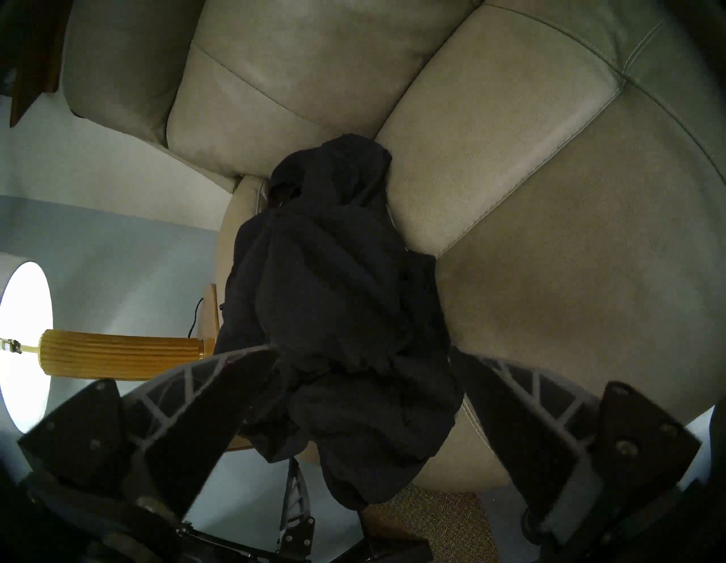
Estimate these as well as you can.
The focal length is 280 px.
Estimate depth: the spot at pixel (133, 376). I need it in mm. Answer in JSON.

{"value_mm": 616}

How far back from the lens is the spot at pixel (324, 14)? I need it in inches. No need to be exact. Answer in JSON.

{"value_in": 12}

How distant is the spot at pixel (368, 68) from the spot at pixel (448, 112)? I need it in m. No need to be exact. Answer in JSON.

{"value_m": 0.16}

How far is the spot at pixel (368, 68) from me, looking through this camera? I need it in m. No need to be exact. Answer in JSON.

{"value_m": 0.39}

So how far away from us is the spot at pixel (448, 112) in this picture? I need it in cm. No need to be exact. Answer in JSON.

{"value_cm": 32}

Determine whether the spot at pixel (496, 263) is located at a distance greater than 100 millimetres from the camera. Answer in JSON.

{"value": true}

